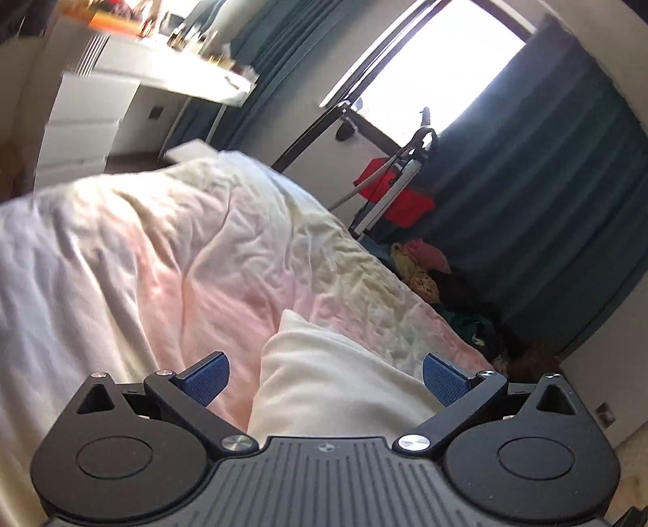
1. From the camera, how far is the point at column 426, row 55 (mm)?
Maybe 1486 millimeters.
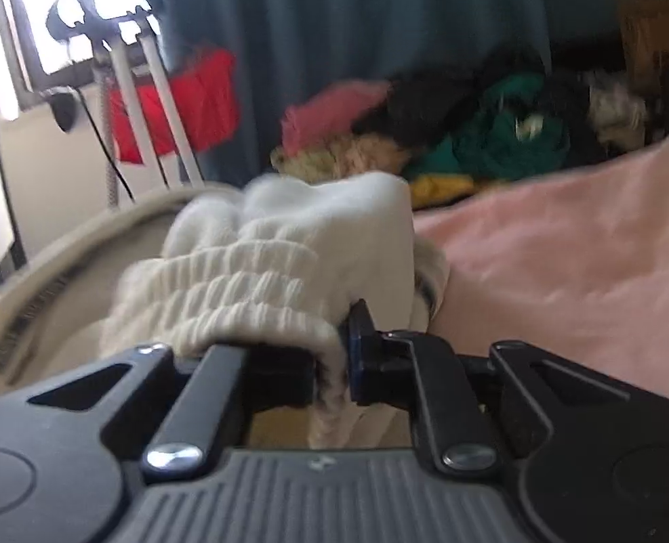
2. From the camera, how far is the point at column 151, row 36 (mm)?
Maybe 983 millimeters.
